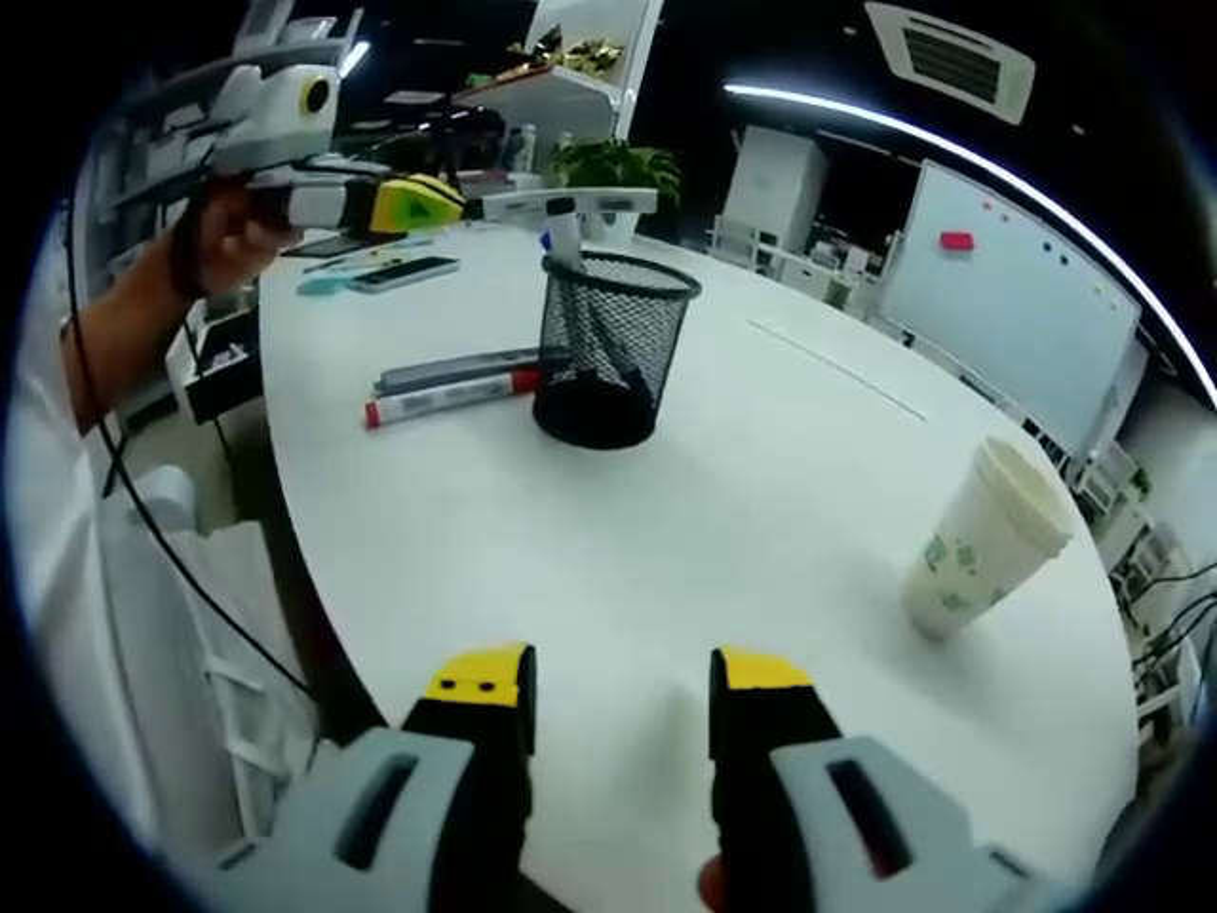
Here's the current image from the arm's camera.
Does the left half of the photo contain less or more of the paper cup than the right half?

Less.

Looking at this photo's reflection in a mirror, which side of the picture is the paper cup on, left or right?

Left.

